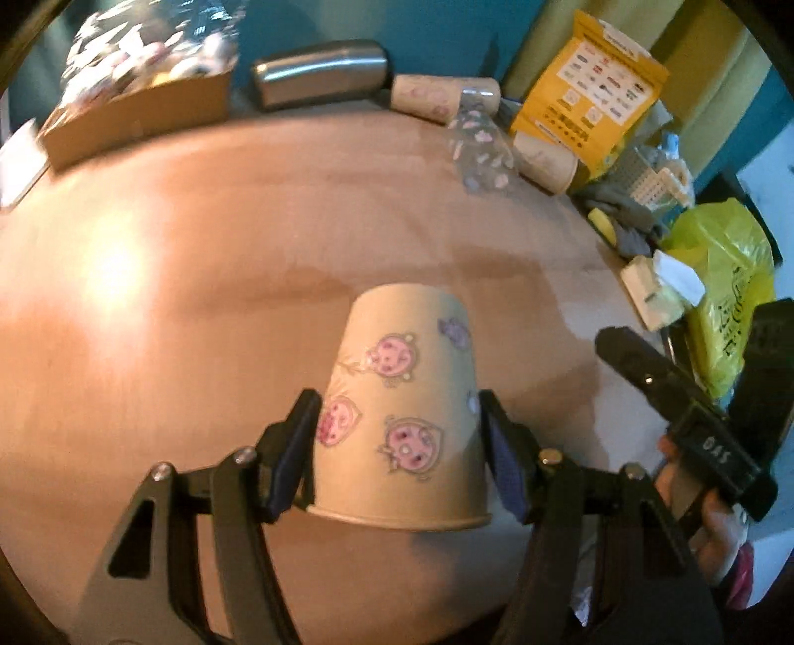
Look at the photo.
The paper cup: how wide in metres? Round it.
Approx. 0.05 meters.

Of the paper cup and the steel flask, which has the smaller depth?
The paper cup.

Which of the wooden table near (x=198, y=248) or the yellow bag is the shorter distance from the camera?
The wooden table.

